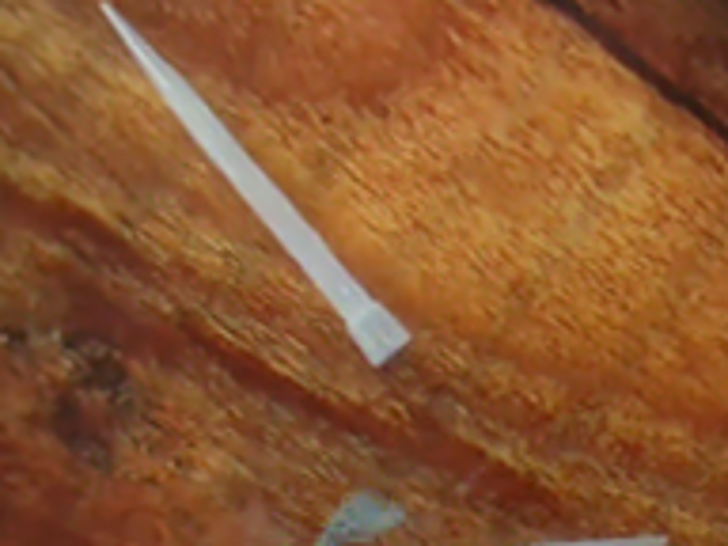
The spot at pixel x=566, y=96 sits 569 mm from the camera.
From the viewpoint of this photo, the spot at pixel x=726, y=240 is 560 mm away.
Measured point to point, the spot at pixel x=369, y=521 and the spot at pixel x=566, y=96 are 155 mm apart.
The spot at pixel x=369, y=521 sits 564 mm from the camera.
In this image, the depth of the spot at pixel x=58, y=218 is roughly 583 mm.
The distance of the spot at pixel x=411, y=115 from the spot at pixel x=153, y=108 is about 85 mm.
